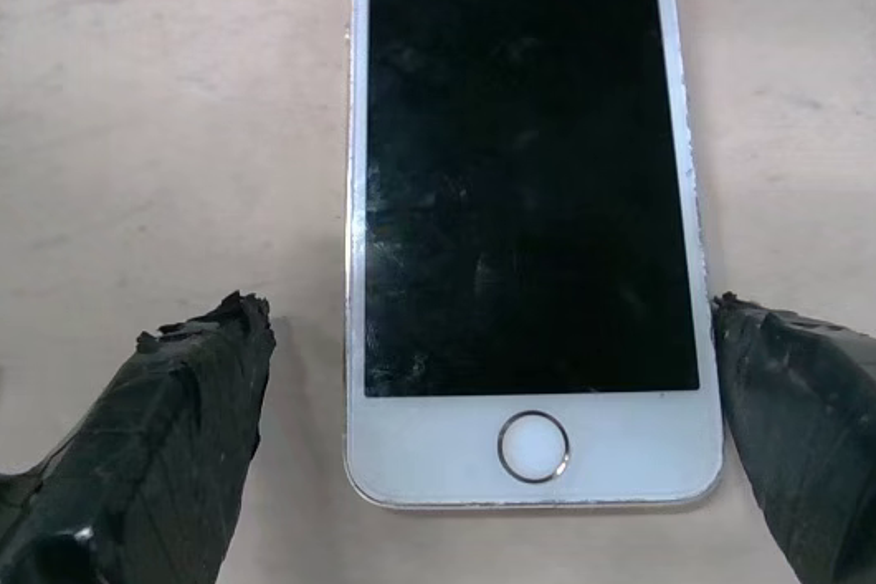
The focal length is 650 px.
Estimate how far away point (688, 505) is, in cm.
9.7
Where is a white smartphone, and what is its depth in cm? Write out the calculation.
Location: (529, 358)
Edges: (349, 193), (695, 193)
Size in pixels = 695 - 349 = 346 px
Physical size ≈ 5.5 cm
Depth = focal length · physical size / size in pixels = 650 · 5.5 / 346 = 10.3 cm
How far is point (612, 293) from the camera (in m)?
0.099
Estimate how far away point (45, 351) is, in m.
0.111
